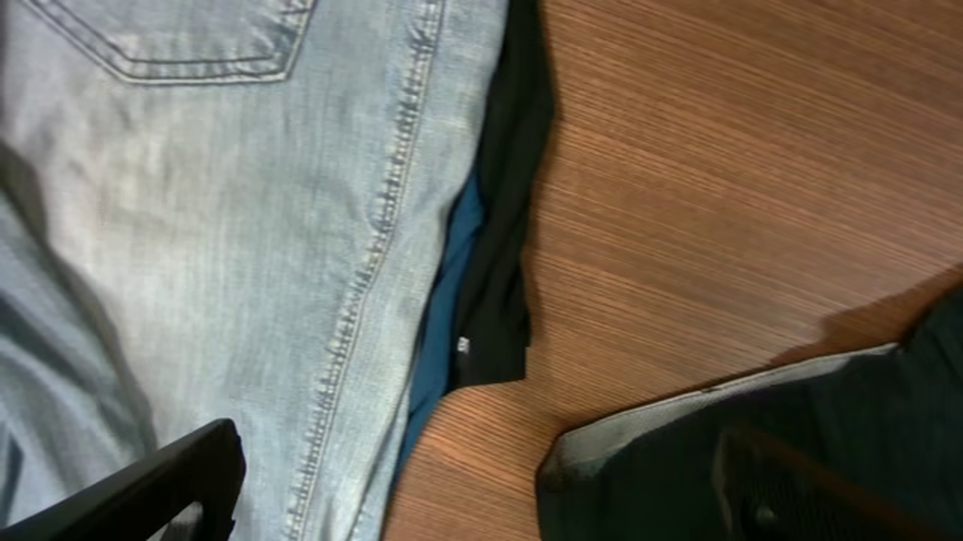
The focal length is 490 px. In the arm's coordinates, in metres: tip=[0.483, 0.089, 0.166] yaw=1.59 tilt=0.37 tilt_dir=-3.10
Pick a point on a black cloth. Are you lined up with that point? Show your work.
Black cloth: at (492, 328)
Where the gripper would land: (483, 316)
Offset right in the image ≈ 0.004 m
Offset up in the image ≈ -0.006 m
Image right, in the arm's axes = (cos(yaw), sin(yaw)) = (cos(1.59), sin(1.59)) = (-0.019, 1.000)
Image up, in the arm's axes = (-sin(yaw), cos(yaw)) = (-1.000, -0.019)
Move = offset right · image right + offset up · image up = 0.004 · (-0.019, 1.000) + (-0.006) · (-1.000, -0.019) = (0.006, 0.004) m
Target = tip + move = (0.483, 0.089) + (0.006, 0.004) = (0.489, 0.093) m
Length of the move = √(0.006² + 0.004²) = 0.007 m
Lined up (within 0.02 m)? 0.007 < 0.02, so yes
